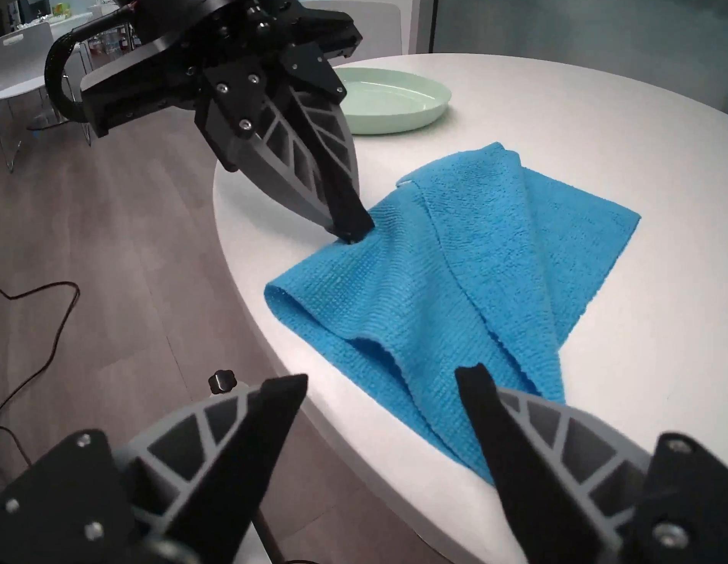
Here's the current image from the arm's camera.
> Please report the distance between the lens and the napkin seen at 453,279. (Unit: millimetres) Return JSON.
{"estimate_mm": 181}
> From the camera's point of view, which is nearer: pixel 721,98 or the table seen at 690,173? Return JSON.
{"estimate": "table seen at 690,173"}
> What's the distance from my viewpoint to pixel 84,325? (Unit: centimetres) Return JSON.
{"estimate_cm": 113}
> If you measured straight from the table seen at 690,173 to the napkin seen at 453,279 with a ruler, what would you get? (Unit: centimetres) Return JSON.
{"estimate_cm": 32}
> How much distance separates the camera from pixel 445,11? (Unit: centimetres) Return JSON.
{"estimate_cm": 112}
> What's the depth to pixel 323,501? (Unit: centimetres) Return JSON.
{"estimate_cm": 77}
